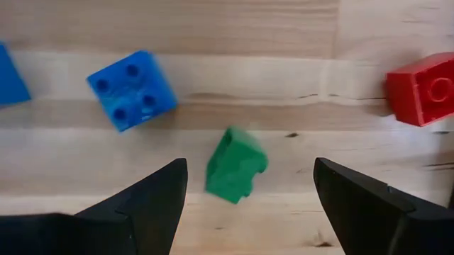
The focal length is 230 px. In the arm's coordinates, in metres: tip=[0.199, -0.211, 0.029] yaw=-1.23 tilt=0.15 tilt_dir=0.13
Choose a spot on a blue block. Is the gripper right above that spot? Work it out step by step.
Blue block: pixel (133, 90)
Spot straight below the gripper: (251, 161)
Offset right in the image ≈ -0.060 m
Offset up in the image ≈ 0.035 m
Image right, in the arm's axes = (cos(yaw), sin(yaw)) = (cos(-1.23), sin(-1.23)) = (0.334, -0.942)
Image up, in the arm's axes = (-sin(yaw), cos(yaw)) = (0.942, 0.334)
Move = offset right * image right + offset up * image up = -0.060 * (0.334, -0.942) + 0.035 * (0.942, 0.334) = (0.013, 0.068) m
Target = tip + move = (0.199, -0.211) + (0.013, 0.068) = (0.212, -0.143) m
Length of the move = sqrt(0.013^2 + 0.068^2) = 0.069 m
Lined up (within 0.02 m)? 0.069 >= 0.02, so no
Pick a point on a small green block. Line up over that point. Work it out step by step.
Small green block: pixel (235, 164)
Spot straight below the gripper: (251, 161)
Offset right in the image ≈ -0.008 m
Offset up in the image ≈ -0.001 m
Image right, in the arm's axes = (cos(yaw), sin(yaw)) = (cos(-1.23), sin(-1.23)) = (0.334, -0.942)
Image up, in the arm's axes = (-sin(yaw), cos(yaw)) = (0.942, 0.334)
Move = offset right * image right + offset up * image up = -0.008 * (0.334, -0.942) + (-0.001) * (0.942, 0.334) = (-0.004, 0.007) m
Target = tip + move = (0.199, -0.211) + (-0.004, 0.007) = (0.195, -0.204) m
Length of the move = sqrt((-0.004)^2 + 0.007^2) = 0.008 m
Lined up before the move (within 0.02 m)? 0.008 < 0.02, so yes
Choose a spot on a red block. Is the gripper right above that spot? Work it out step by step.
Red block: pixel (422, 88)
Spot straight below the gripper: (251, 161)
Offset right in the image ≈ 0.098 m
Offset up in the image ≈ 0.037 m
Image right, in the arm's axes = (cos(yaw), sin(yaw)) = (cos(-1.23), sin(-1.23)) = (0.334, -0.942)
Image up, in the arm's axes = (-sin(yaw), cos(yaw)) = (0.942, 0.334)
Move = offset right * image right + offset up * image up = 0.098 * (0.334, -0.942) + 0.037 * (0.942, 0.334) = (0.068, -0.080) m
Target = tip + move = (0.199, -0.211) + (0.068, -0.080) = (0.267, -0.291) m
Length of the move = sqrt(0.068^2 + (-0.080)^2) = 0.105 m
Lined up (within 0.02 m)? 0.105 >= 0.02, so no
